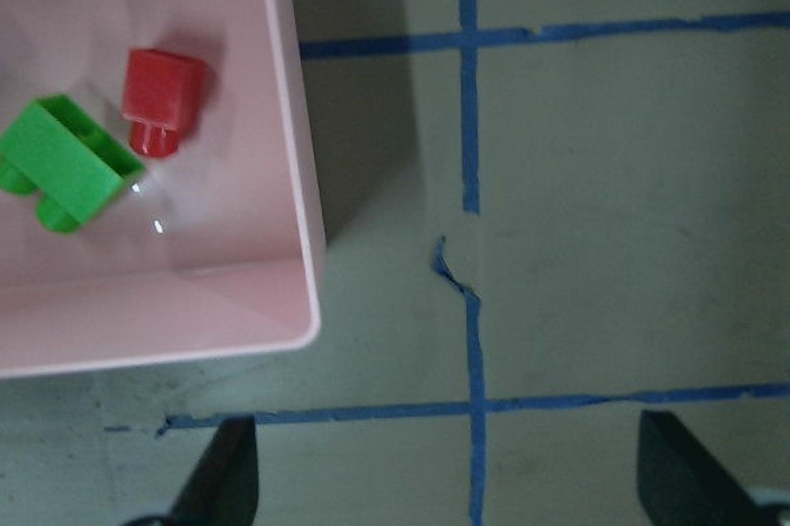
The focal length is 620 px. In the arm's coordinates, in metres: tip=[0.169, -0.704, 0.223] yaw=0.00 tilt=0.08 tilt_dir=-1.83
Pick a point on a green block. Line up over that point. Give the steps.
Green block: pixel (54, 151)
Spot straight below the gripper: (426, 233)
Error right in the picture ≈ -0.200 m
Error up in the picture ≈ 0.058 m
Picture right, in the arm's axes = (cos(yaw), sin(yaw)) = (cos(0.00), sin(0.00)) = (1.000, 0.000)
Picture up, in the arm's axes = (-sin(yaw), cos(yaw)) = (0.000, 1.000)
Move = error right * picture right + error up * picture up = -0.200 * (1.000, 0.000) + 0.058 * (0.000, 1.000) = (-0.200, 0.058) m
Target = tip + move = (0.169, -0.704) + (-0.200, 0.058) = (-0.031, -0.646) m
Length of the move = sqrt((-0.200)^2 + 0.058^2) = 0.208 m
Lined up to begin with (within 0.02 m)? 0.208 >= 0.02, so no
